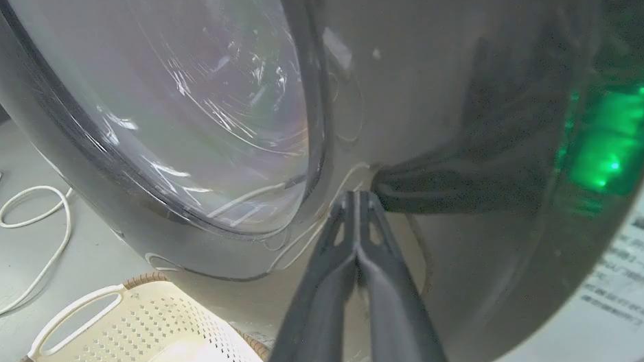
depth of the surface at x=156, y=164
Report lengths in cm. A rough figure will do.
Approx. 31 cm
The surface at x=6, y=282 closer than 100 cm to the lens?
Yes
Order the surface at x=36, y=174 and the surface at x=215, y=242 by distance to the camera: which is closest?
The surface at x=215, y=242
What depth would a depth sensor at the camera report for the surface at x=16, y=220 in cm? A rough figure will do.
Approx. 73 cm
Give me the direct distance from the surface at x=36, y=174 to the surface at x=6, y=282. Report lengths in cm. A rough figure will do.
Approx. 30 cm
